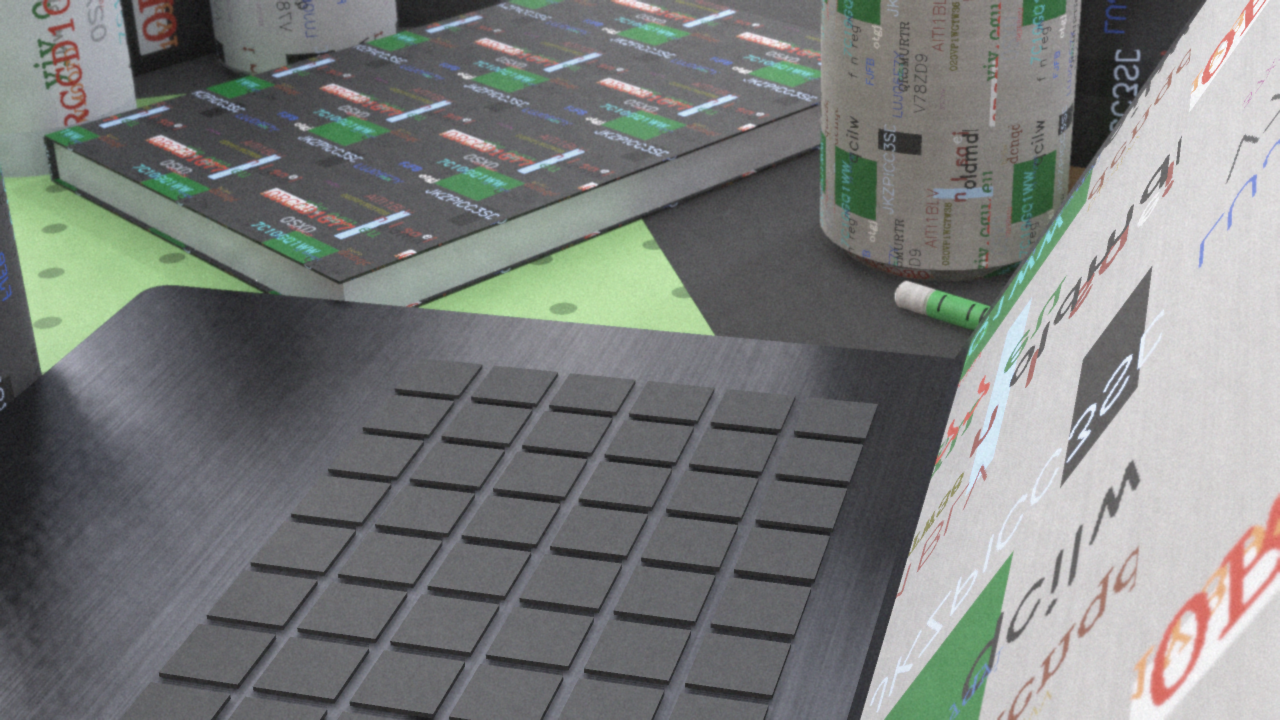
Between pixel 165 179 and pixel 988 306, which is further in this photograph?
pixel 165 179

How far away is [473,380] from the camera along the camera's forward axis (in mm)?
460

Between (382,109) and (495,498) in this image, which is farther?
(382,109)

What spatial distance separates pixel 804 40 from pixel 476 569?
13.09 inches

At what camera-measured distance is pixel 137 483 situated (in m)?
0.422

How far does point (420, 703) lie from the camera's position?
1.140 feet

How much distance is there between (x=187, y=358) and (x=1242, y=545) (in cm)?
33.0

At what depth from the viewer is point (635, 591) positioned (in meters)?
0.377

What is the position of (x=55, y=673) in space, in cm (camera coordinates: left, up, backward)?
(10.8, -5.8, -36.1)

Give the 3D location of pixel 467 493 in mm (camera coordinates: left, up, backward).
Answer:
(36, -28, -412)

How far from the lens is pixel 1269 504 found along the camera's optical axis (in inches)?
7.57

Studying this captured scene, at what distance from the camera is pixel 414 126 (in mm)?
605

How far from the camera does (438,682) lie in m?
0.353

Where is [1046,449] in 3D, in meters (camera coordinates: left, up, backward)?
(-0.064, -0.014, -0.306)

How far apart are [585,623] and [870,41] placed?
0.202 metres

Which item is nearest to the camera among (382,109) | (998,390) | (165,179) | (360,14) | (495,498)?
(998,390)

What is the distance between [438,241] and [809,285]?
101mm

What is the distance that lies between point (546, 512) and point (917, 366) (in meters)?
0.105

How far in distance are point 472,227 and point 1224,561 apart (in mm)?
357

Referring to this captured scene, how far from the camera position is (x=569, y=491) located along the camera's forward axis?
1.353ft

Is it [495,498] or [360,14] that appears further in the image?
[360,14]

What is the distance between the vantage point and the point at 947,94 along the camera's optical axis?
50.0cm

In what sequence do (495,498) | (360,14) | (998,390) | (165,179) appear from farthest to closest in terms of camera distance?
(360,14) > (165,179) > (495,498) > (998,390)
